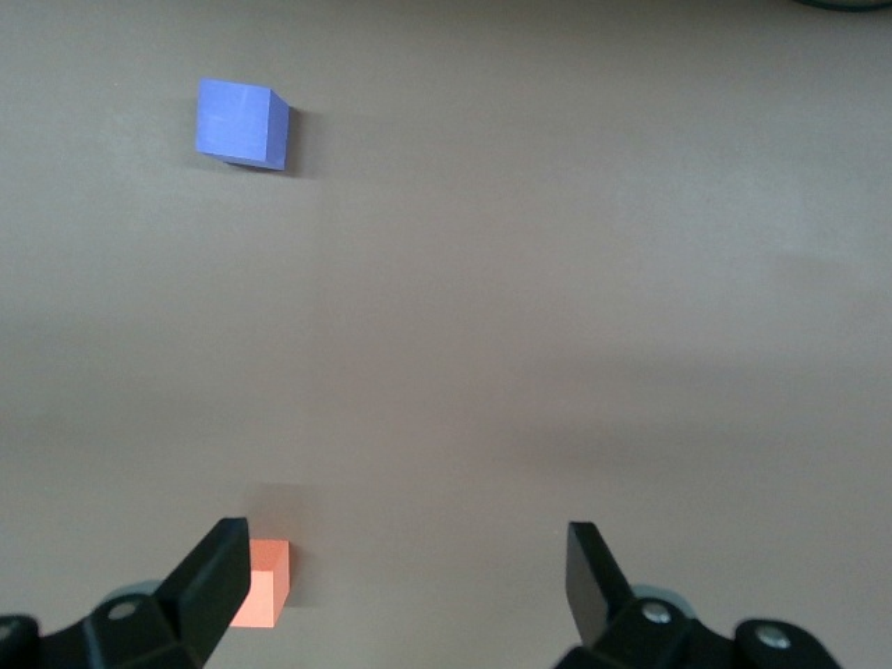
**how much to move the arm left or right and up or down so it lines up with the orange block @ x=271, y=574
Answer in a sentence.**
Lining up the fingers on the orange block @ x=271, y=574 means moving them 164 millimetres left and 219 millimetres down.

**The blue block @ x=243, y=117 sideways from the fingers: how far? Answer in a sentence.**
Measured sideways from the fingers, the position of the blue block @ x=243, y=117 is 161 millimetres left.

**would 700 millimetres of forward travel leave the gripper short of the orange block @ x=271, y=574**
no

**gripper cam: up or down to line up with the blue block @ x=243, y=117? Answer in a sentence.**
In image space, the end effector points at the blue block @ x=243, y=117 after moving up.

